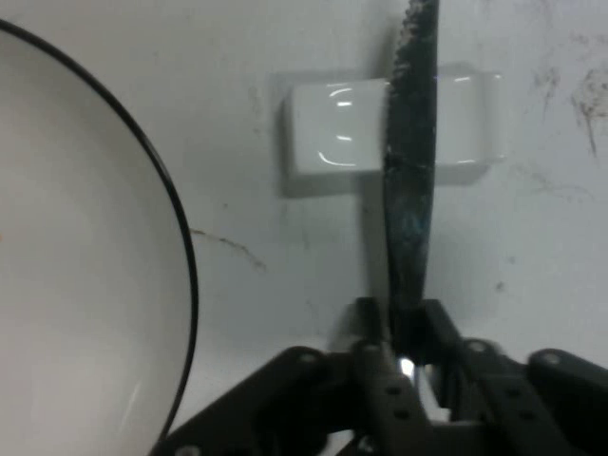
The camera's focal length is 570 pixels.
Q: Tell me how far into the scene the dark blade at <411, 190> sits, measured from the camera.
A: Close to 18.4 centimetres.
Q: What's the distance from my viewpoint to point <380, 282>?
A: Roughly 20.6 centimetres.
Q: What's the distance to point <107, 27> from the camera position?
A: Around 19.9 centimetres.
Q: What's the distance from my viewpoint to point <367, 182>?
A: Estimated at 20.5 centimetres.
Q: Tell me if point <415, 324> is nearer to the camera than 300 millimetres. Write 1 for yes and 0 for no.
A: 1
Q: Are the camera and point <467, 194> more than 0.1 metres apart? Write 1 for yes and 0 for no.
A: 1
